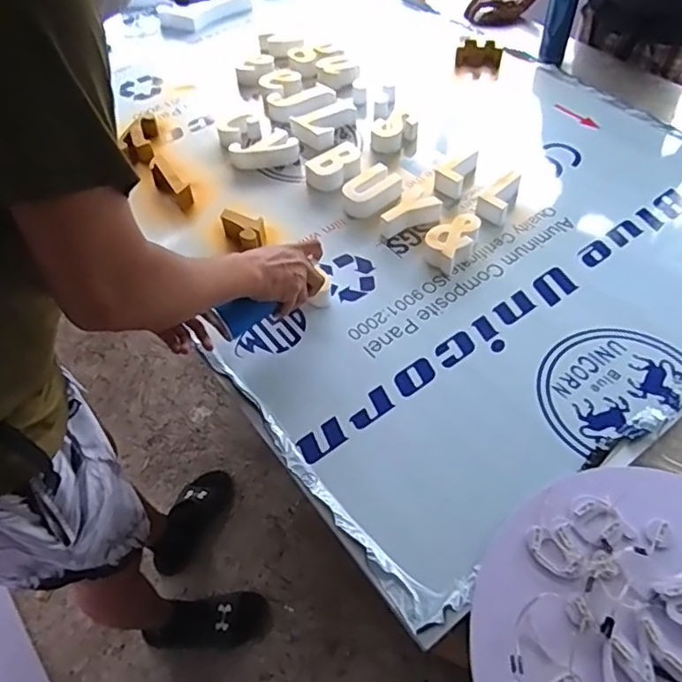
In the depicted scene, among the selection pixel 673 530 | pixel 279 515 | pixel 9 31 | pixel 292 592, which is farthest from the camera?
pixel 279 515

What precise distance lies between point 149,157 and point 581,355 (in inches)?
36.86

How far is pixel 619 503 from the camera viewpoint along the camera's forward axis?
748 mm

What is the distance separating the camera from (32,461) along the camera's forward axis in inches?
28.09

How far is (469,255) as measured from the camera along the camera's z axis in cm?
105.0

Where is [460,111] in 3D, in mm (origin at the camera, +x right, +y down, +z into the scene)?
(307, -587, 1503)

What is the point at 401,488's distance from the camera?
2.584ft

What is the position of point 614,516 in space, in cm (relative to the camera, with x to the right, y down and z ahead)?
(34.5, 22.1, 74.0)

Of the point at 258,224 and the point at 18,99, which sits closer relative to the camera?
the point at 18,99

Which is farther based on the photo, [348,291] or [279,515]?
[279,515]

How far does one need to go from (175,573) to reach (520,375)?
1079 millimetres

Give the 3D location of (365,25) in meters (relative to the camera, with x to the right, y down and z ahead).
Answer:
(0.069, -0.899, 1.670)

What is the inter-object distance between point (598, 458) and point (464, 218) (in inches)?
18.84

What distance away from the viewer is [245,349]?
0.934 metres

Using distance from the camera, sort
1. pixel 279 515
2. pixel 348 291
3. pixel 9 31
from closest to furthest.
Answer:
1. pixel 9 31
2. pixel 348 291
3. pixel 279 515

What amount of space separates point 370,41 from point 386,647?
1.556 metres

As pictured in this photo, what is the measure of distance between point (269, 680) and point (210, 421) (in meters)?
0.724

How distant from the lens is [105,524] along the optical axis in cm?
84.2

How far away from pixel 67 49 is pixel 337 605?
4.298 ft

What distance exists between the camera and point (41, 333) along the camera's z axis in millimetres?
673

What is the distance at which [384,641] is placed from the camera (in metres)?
1.367

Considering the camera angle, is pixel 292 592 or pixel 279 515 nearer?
pixel 292 592

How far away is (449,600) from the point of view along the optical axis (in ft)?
2.261
